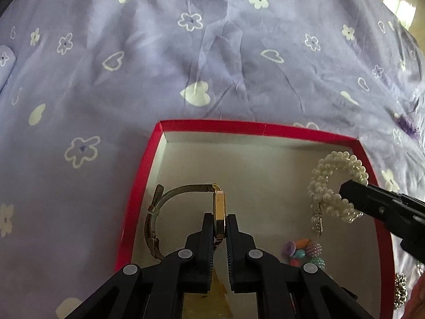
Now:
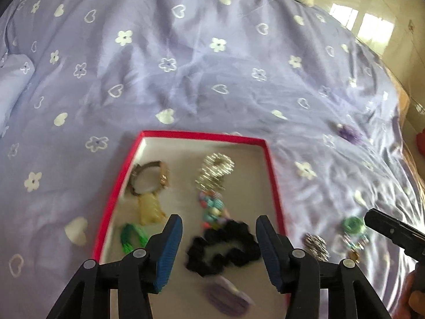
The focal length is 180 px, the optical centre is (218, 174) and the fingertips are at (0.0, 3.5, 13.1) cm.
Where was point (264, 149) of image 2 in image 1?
[357, 153]
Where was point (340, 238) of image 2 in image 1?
[415, 270]
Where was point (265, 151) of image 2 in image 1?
[360, 156]
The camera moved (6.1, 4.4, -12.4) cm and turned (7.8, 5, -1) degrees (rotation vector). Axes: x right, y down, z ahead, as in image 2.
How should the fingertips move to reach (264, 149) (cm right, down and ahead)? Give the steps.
Same point in image 1: (357, 153)
Lens distortion: too large to triangulate
Depth ≈ 28.9 cm
Right of the camera ≈ 7.6 cm
Down from the camera ≈ -4.0 cm
Offset = (right, down, depth) - fingertips = (7.6, -4.0, 28.9) - (0.0, 3.5, 13.1) = (7.6, -7.5, 15.8) cm
Would the fingertips close on that exact spot? no
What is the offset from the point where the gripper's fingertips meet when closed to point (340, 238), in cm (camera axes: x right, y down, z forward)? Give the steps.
Same point in image 1: (415, 270)
Lens distortion: too large to triangulate
Depth ≈ 22.1 cm
Right of the camera ≈ 19.2 cm
Down from the camera ≈ 10.2 cm
Offset = (right, down, depth) - fingertips = (19.2, 10.2, 22.1) - (0.0, 3.5, 13.1) = (19.2, 6.7, 9.0) cm
Would the fingertips close on that exact spot? no
